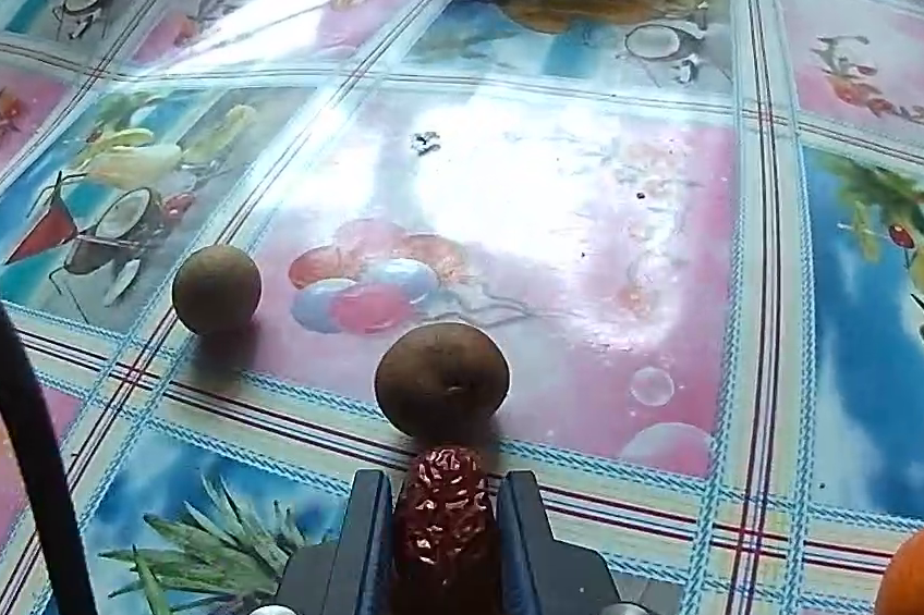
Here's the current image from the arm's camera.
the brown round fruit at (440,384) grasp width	0.9 in
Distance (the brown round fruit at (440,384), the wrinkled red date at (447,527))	1.1 in
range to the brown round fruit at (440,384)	5.0 in
